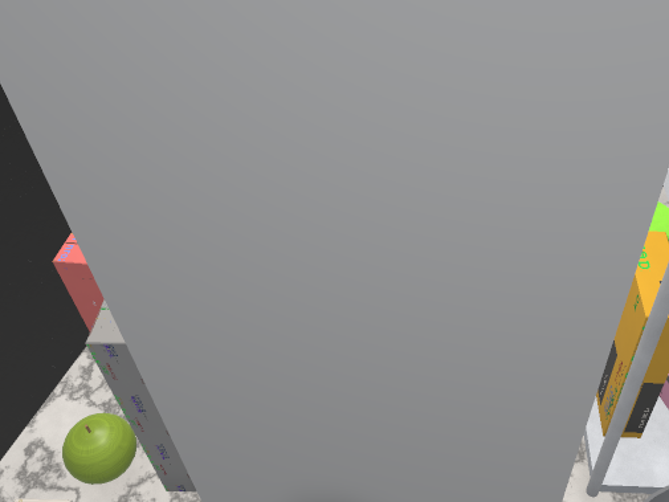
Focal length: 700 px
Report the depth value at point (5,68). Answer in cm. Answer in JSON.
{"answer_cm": 28.8}

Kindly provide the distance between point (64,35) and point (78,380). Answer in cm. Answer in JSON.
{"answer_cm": 57.8}

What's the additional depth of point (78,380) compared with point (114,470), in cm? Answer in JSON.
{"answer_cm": 11.5}

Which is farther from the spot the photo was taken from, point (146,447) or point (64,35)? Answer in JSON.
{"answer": "point (146,447)"}

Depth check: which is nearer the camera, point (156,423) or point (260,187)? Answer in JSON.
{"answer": "point (260,187)"}

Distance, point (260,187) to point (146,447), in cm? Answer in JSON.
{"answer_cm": 39.4}

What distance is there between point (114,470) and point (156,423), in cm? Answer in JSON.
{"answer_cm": 11.0}

